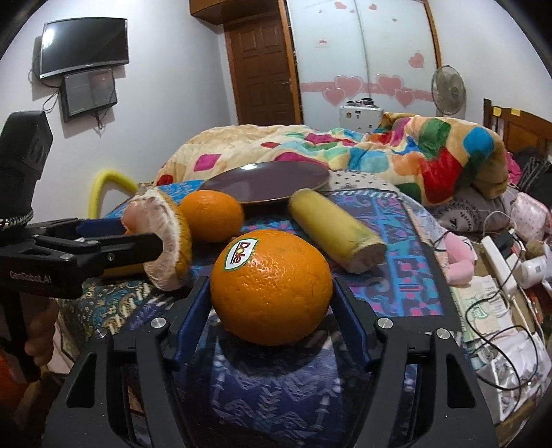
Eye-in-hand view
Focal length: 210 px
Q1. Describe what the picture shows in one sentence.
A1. A black gripper is at a round orange fruit above a dark patterned surface with other produce and a dark dish, with a colourful floral bedspread and a wooden door in the background.

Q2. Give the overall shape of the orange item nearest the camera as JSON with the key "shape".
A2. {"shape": "round"}

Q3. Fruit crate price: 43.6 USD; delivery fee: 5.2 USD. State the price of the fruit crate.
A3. 43.6 USD

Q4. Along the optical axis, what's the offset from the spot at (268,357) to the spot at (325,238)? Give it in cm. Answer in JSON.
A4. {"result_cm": 6.0}

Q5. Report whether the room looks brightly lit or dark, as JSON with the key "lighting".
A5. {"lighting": "brightly lit"}

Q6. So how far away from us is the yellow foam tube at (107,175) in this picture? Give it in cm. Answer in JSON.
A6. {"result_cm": 103.1}

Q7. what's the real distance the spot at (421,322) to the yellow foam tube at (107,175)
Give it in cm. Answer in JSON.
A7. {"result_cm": 150.5}

